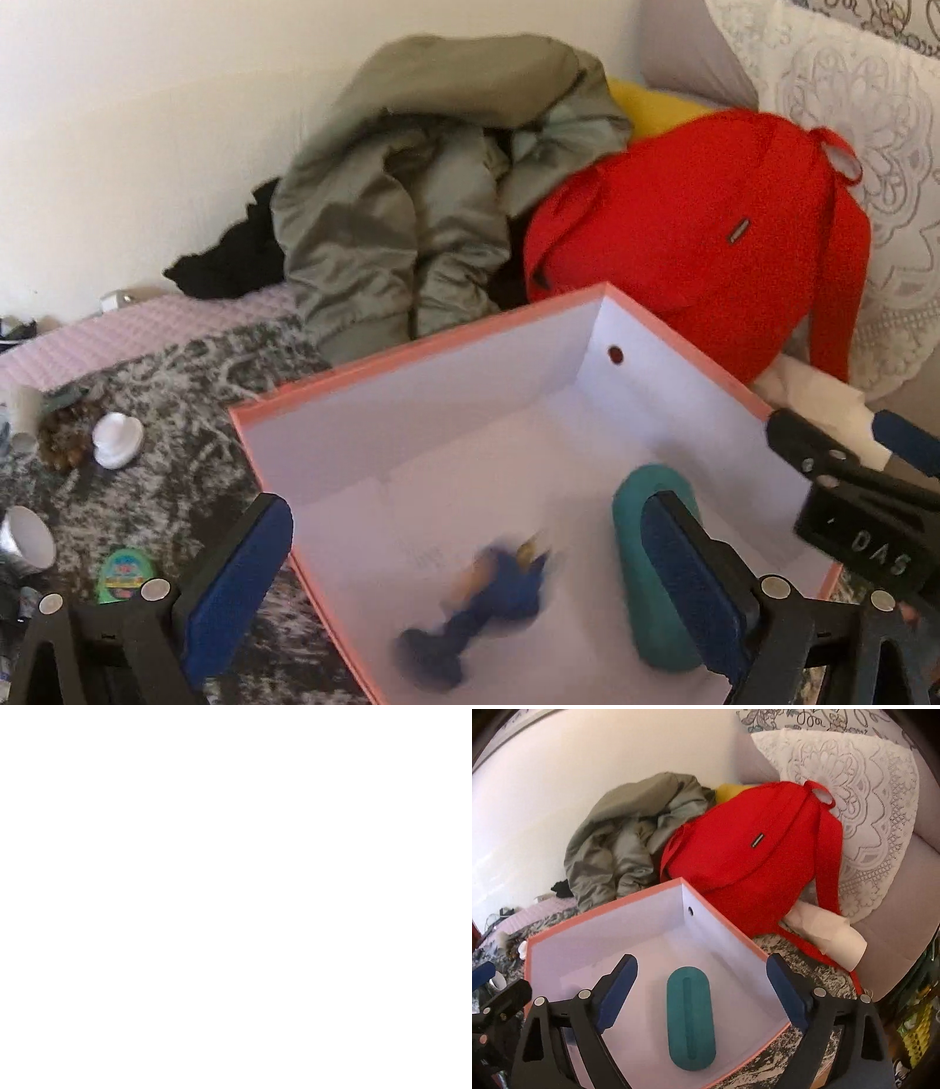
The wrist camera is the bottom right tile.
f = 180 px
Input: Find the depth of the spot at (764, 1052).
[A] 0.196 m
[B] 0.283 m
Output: [A] 0.196 m
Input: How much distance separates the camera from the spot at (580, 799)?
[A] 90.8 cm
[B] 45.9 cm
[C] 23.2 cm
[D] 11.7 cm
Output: [B] 45.9 cm
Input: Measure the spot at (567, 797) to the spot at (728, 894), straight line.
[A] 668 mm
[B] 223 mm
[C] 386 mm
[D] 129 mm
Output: [A] 668 mm
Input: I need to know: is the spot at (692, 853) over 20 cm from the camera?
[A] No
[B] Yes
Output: [B] Yes
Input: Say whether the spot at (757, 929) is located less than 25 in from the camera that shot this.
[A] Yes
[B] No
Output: [A] Yes
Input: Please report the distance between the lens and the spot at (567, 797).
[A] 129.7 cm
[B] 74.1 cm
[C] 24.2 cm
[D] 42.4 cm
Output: [D] 42.4 cm
